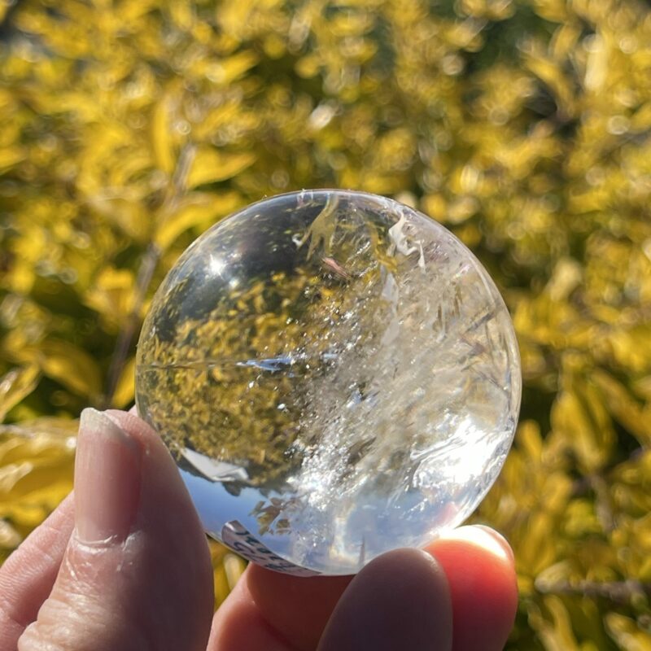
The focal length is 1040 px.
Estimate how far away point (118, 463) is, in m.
0.289
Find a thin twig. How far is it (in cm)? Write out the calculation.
Location: (147, 273)
Edges: (103, 404), (189, 143)
Size in pixels = sqrt((189 - 103)^2 + (404 - 143)^2) = 275 px
True size ≈ 10.1 cm
Distance = focal length * true size / size in pixels = 1040 * 10.1 / 275 = 38.2 cm
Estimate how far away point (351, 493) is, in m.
0.288
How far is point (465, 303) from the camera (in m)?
0.298
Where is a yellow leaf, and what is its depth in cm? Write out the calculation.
Location: (195, 216)
Edges: (154, 238), (237, 193)
Size in pixels = sqrt((237 - 154)^2 + (238 - 193)^2) = 94 px
True size ≈ 3.5 cm
Distance = focal length * true size / size in pixels = 1040 * 3.5 / 94 = 38.7 cm
